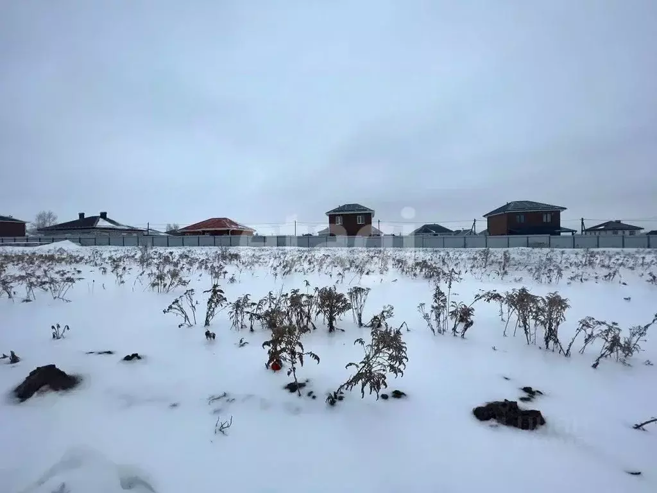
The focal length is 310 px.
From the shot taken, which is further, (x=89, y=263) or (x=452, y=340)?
(x=89, y=263)

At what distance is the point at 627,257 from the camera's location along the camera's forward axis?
40.5 ft

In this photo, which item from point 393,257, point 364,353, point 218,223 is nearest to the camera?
point 364,353

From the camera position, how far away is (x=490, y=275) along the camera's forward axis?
931 cm

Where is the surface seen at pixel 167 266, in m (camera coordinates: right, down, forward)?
(-4.93, 0.62, 9.47)

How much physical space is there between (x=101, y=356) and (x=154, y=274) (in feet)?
14.8

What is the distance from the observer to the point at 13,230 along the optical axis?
134 feet

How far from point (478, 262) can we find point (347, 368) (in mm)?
10763

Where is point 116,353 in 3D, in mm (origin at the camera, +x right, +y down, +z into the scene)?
(-2214, 1115, 3236)

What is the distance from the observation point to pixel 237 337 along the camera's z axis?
374 centimetres

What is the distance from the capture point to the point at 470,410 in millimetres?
2365

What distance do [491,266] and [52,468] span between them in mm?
12137

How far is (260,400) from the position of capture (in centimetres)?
244

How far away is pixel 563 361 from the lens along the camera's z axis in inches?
130

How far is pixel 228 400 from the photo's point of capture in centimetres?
245

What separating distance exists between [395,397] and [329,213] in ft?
110

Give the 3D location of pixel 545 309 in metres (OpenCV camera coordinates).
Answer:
(2.59, 0.75, 3.70)

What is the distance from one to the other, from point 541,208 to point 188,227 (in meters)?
40.7

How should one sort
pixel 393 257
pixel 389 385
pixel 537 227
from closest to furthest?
pixel 389 385, pixel 393 257, pixel 537 227

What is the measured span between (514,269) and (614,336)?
782 centimetres

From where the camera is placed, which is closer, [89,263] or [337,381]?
[337,381]

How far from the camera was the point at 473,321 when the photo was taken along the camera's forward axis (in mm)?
4359

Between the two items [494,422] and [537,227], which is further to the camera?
[537,227]
